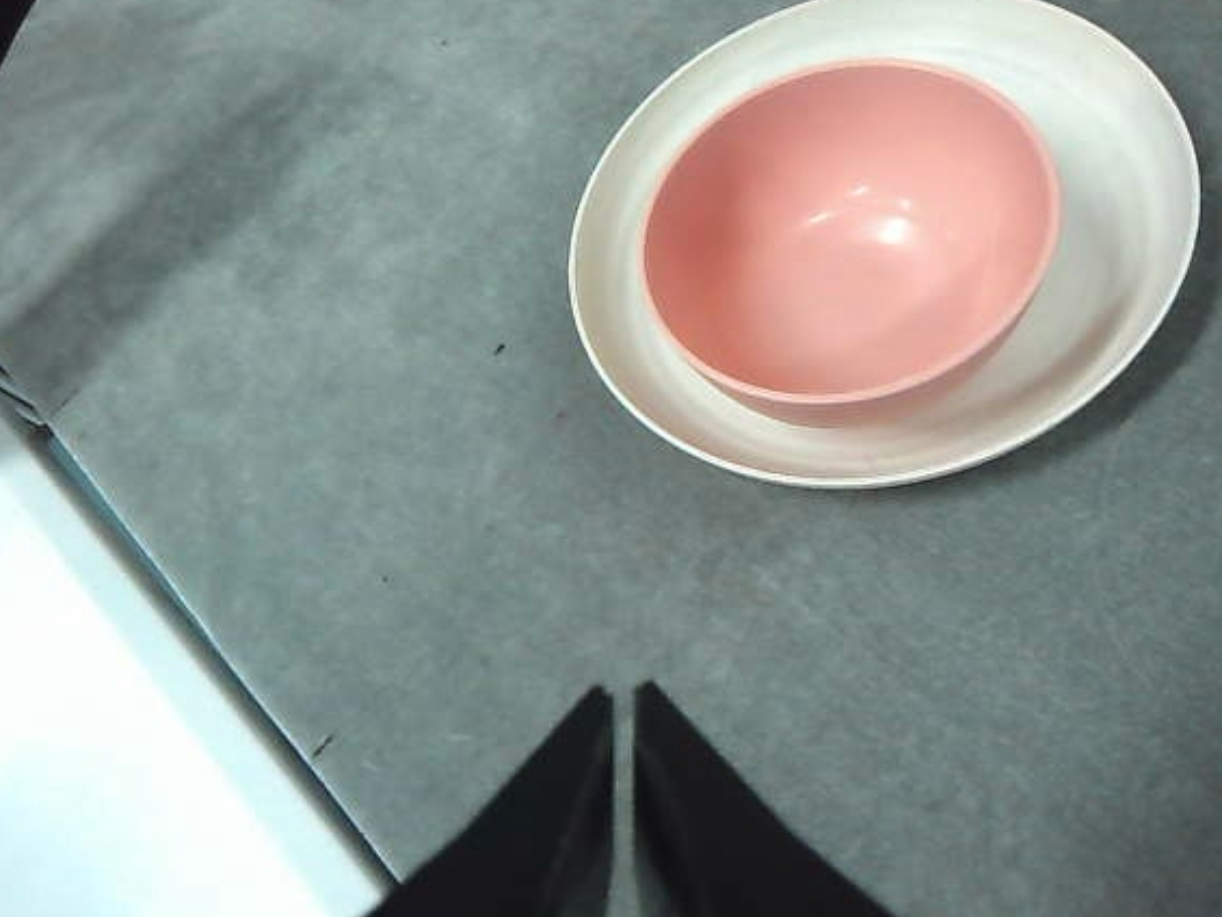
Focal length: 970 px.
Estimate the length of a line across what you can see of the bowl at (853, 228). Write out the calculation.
Physical span ≈ 12.4 cm
Edge pixels: (657, 314), (1047, 149)
Span in the image = √((1047 - 657)² + (314 - 149)²) = 423 px
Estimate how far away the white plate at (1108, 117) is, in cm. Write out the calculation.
Physical span ≈ 20.1 cm
Edge pixels: (571, 298), (1197, 173)
Span in the image = √((1197 - 571)² + (298 - 173)²) = 638 px
Depth = focal length × physical span / span in the image = 970 × 20.1 / 638 = 30.6 cm
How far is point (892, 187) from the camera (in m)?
0.341
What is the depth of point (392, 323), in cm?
39.9
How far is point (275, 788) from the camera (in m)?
0.328
